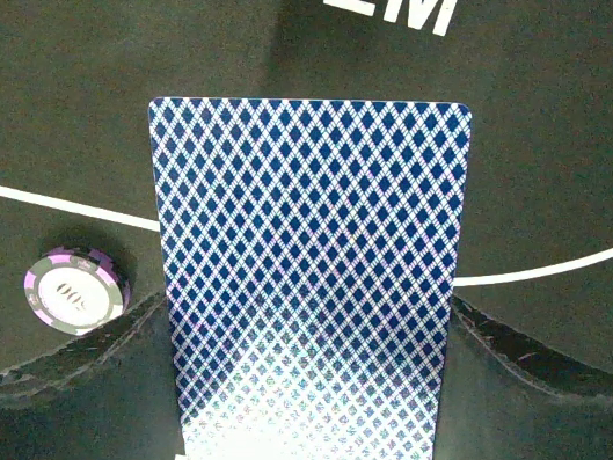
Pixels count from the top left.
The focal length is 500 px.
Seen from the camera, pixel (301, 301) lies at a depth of 10.8 centimeters.
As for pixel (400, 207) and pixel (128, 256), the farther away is pixel (128, 256).
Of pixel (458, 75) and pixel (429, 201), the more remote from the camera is pixel (458, 75).
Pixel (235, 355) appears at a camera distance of 11.3 centimeters.
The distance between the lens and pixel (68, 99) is 17.4 centimeters.
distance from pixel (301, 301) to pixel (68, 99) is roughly 12.2 centimeters
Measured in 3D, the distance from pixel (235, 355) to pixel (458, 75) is 11.9 centimeters.
